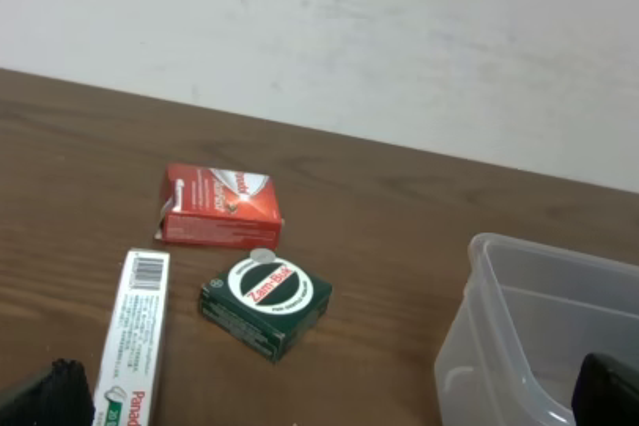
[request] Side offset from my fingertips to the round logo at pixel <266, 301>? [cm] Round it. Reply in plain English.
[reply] Taken left-right from the claw, the round logo at pixel <266, 301> is located 3 cm left.
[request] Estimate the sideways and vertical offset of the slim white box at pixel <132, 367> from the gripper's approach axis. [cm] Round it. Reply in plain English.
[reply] To center the slim white box at pixel <132, 367> on the tool axis, the gripper moves 8 cm left and 9 cm down.
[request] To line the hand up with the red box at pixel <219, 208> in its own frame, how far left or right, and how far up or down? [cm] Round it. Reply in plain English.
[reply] To center the red box at pixel <219, 208> on the tool axis, the gripper moves 8 cm left and 10 cm down.
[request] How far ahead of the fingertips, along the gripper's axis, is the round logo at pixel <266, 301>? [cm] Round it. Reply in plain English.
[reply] To be level with the round logo at pixel <266, 301>, the gripper must still advance 19 cm.
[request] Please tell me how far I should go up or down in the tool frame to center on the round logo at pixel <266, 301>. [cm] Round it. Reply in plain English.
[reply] The gripper's vertical error to the round logo at pixel <266, 301>, expressed in its own frame, is 12 cm down.
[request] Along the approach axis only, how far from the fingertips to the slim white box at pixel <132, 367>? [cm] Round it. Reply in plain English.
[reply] Only counting the approach direction, the slim white box at pixel <132, 367> is forward of the fingertip plane by 10 cm.
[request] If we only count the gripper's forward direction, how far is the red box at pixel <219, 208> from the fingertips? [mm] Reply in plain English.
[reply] Moving straight along its axis, the tool tip reaches the level of the red box at pixel <219, 208> after 270 mm.
